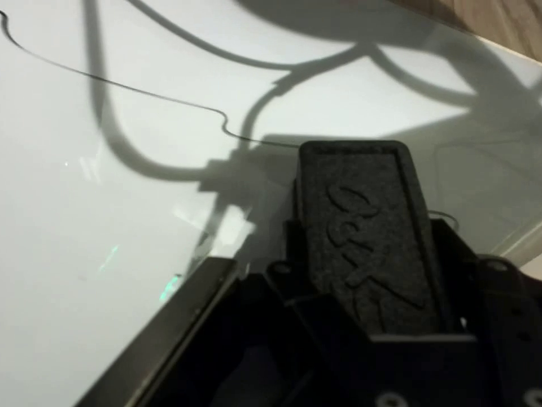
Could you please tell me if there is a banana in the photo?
No, there isn't.

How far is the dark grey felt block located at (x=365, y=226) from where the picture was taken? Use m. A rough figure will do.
That's 0.15m.

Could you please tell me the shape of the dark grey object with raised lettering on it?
A rectangular block with rounded corners.

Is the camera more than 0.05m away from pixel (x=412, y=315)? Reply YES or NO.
YES.

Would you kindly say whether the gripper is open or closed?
The gripper is closed around an object.

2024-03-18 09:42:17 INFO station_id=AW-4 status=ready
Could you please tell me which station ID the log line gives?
The station ID in the log line is AW-4.

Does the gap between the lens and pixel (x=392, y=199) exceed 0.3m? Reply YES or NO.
NO.

